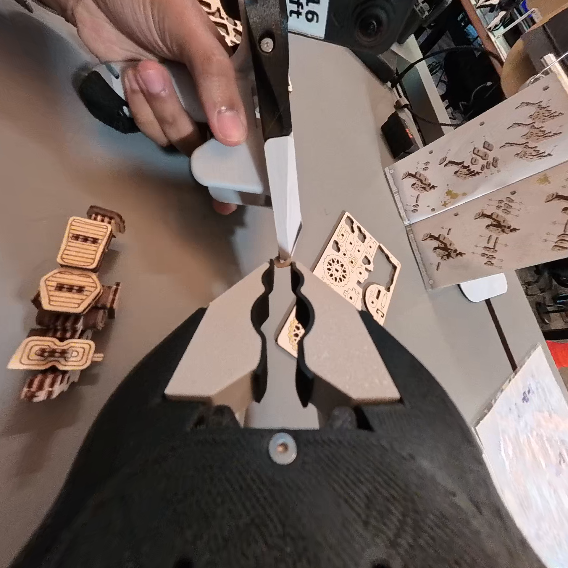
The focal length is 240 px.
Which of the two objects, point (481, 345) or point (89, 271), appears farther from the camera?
point (481, 345)

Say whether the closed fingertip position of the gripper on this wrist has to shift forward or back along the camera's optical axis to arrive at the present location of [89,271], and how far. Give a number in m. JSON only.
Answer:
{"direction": "back", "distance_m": 0.049}

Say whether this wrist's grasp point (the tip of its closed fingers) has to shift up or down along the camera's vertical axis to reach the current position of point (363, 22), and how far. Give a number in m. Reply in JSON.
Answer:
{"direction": "up", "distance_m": 0.151}

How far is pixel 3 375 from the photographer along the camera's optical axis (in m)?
0.108

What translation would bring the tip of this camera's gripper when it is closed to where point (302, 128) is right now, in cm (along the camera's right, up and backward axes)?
(2.1, 16.0, -11.5)

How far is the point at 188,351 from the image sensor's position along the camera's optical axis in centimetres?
7.6

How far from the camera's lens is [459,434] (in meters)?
0.056

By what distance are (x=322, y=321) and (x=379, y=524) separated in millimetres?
56

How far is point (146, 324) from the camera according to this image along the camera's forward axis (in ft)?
0.462

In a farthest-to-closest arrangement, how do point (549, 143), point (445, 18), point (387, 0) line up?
point (445, 18)
point (549, 143)
point (387, 0)

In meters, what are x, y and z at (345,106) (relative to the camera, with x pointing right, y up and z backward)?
(0.085, 0.243, -0.327)

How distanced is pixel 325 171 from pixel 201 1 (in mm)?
201

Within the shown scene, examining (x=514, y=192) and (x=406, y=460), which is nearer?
(x=406, y=460)

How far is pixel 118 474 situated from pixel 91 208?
12.4 centimetres

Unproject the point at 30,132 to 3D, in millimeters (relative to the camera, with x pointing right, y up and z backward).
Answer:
(-149, 89, -140)

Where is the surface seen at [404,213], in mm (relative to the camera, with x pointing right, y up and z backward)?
(158, 92, -312)

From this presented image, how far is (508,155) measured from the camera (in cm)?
25.3

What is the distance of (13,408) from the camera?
10.7 cm

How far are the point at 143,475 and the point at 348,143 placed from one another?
354 millimetres

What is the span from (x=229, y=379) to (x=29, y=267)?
13.3 centimetres

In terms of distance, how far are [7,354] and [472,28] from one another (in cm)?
238.8

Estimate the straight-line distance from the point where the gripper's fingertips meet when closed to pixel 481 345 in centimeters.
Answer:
32.9

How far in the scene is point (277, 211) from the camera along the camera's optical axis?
0.436 ft

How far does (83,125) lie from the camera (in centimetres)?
15.5

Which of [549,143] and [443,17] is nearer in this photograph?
[549,143]

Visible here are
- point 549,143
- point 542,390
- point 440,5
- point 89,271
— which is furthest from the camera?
point 440,5

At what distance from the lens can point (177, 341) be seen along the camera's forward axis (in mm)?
79
